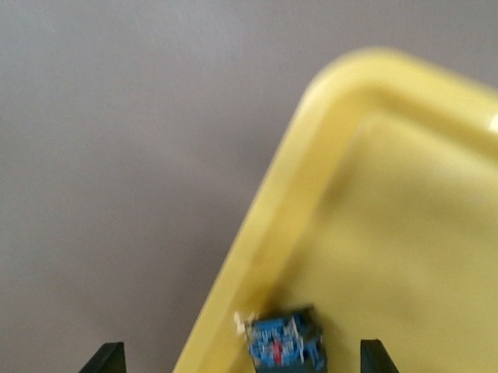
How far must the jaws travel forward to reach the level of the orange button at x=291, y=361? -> 0.048 m.
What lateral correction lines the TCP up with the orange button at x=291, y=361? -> 0.023 m right.
